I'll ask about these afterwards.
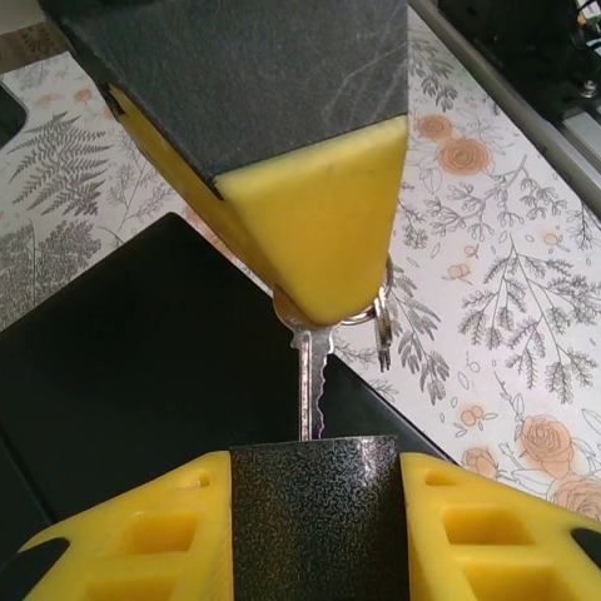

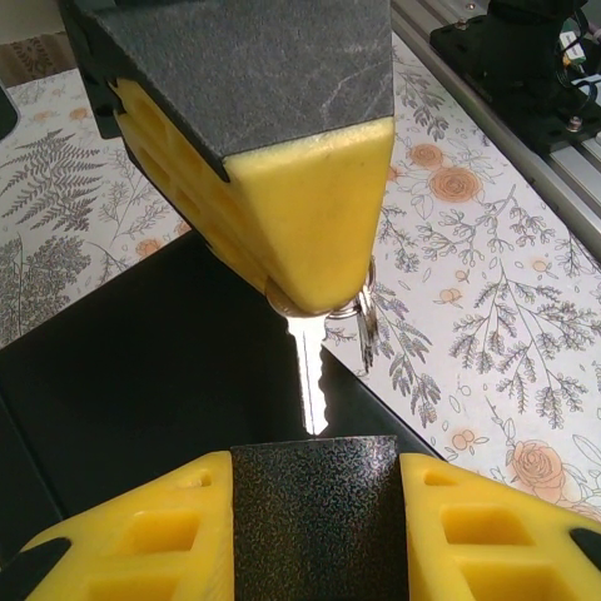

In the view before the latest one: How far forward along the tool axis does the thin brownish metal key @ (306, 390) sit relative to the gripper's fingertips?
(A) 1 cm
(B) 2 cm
(A) 1 cm
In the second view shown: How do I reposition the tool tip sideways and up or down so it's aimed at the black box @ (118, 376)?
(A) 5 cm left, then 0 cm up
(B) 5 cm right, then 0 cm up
(A) 5 cm left, then 0 cm up
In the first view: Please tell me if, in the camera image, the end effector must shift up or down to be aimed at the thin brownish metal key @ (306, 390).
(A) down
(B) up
(B) up
